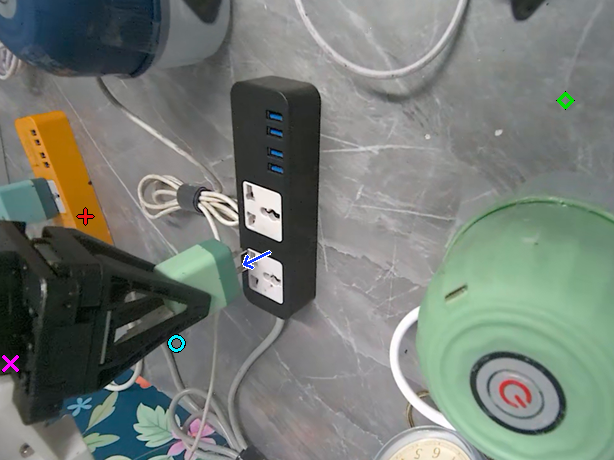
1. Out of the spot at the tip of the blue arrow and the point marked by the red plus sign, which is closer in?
the spot at the tip of the blue arrow
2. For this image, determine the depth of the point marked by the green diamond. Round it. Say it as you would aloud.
eighteen centimetres
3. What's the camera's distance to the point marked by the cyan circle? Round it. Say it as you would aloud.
fifty-one centimetres
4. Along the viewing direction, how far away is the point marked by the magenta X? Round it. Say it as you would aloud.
twenty-one centimetres
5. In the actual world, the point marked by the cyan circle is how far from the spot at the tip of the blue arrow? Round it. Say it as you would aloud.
twenty-three centimetres
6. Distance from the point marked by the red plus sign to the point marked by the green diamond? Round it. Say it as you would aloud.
forty-seven centimetres
